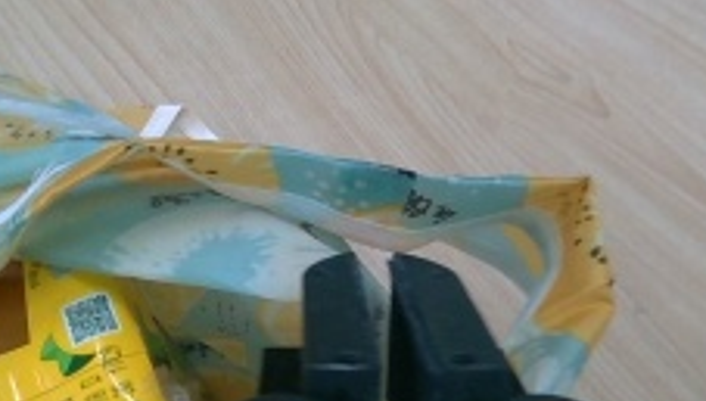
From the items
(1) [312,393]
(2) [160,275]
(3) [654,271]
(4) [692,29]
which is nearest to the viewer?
(1) [312,393]

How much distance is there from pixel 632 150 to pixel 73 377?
254 mm

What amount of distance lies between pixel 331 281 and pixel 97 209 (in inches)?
1.90

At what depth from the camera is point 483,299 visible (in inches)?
10.01

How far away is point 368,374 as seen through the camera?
0.245 ft

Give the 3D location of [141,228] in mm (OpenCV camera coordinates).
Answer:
(-38, 5, 120)

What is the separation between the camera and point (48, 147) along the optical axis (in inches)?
5.08

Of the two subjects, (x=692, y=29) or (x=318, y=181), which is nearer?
(x=318, y=181)

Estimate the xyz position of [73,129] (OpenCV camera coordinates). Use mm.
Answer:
(-56, -14, 134)

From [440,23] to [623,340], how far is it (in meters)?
0.176

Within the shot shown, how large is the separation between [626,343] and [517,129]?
10.4cm

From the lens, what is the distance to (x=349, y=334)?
0.267ft

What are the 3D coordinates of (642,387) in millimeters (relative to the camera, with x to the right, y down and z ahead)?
(101, 65, 235)

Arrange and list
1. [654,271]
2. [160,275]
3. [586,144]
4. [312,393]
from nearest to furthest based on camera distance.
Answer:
[312,393] < [160,275] < [654,271] < [586,144]

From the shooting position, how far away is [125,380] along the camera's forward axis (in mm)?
104

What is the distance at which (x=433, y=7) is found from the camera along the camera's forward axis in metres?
0.348

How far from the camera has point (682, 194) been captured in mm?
284

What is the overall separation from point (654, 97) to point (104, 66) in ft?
0.831

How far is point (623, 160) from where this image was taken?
29.4 cm

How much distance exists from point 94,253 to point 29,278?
1.4 cm

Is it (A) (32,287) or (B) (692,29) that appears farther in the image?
(B) (692,29)

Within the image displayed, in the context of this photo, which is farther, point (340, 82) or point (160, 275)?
point (340, 82)

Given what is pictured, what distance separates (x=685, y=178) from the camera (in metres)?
0.289
